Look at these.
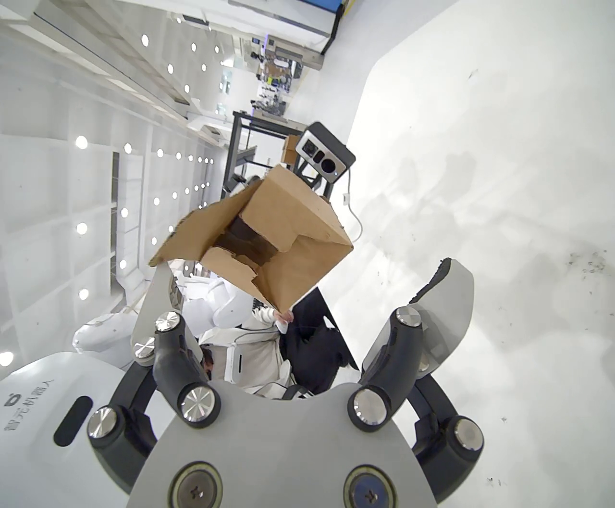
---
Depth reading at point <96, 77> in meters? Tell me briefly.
About 3.25 m from the camera.
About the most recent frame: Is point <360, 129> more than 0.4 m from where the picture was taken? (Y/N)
Y
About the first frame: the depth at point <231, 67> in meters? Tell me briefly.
Roughly 5.01 m.
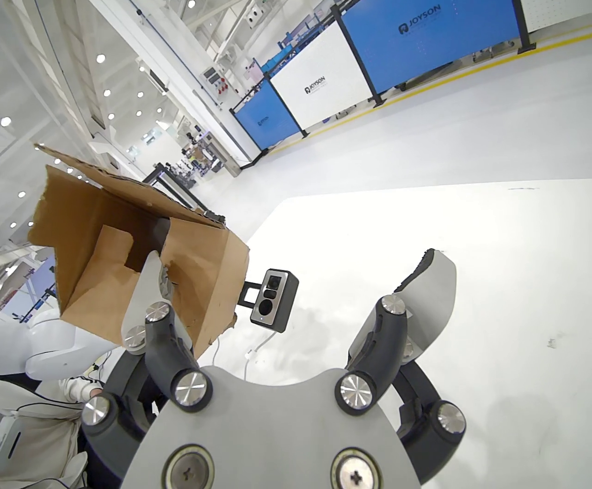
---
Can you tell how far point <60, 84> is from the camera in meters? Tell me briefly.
3.32 m, roughly.
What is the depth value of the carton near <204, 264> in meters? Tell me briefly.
Depth: 0.13 m.
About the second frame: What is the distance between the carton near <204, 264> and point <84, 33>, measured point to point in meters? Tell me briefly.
Around 5.04 m.
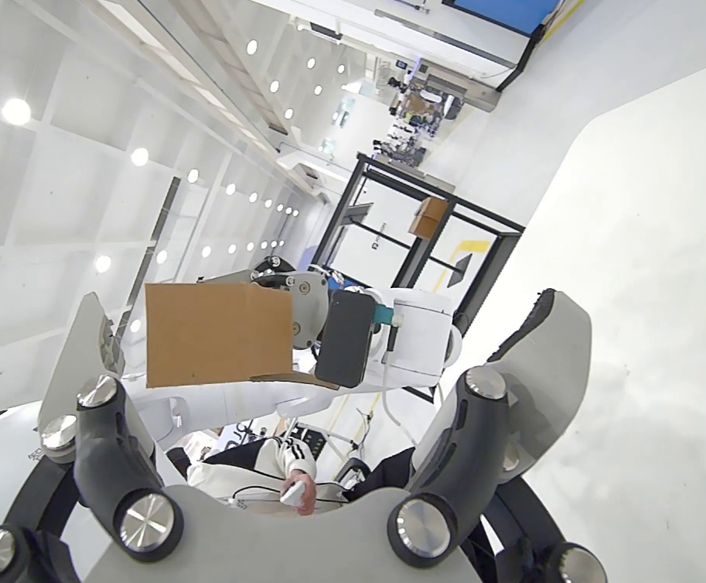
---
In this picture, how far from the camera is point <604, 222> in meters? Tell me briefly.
Its depth is about 0.52 m.
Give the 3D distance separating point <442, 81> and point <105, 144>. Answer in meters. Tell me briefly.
Roughly 3.80 m.
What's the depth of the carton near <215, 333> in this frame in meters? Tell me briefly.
That's 0.27 m.
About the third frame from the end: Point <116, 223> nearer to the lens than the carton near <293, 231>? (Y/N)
N
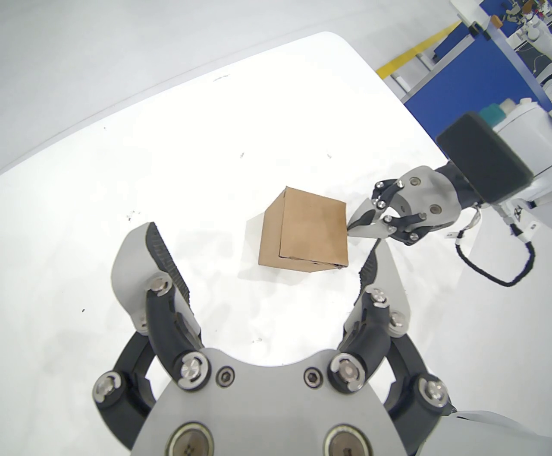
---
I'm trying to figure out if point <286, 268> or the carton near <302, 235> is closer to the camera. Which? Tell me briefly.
Closer: the carton near <302, 235>
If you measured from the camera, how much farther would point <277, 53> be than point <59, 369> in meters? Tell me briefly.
By about 0.20 m.
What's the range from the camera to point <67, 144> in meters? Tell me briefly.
Around 0.24 m.
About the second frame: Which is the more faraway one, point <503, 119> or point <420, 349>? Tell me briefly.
Point <503, 119> is further away.
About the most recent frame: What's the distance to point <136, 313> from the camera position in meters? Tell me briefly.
It's 0.08 m away.
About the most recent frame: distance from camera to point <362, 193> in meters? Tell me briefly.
About 0.37 m from the camera.
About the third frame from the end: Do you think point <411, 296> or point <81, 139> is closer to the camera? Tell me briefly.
The closer one is point <411, 296>.
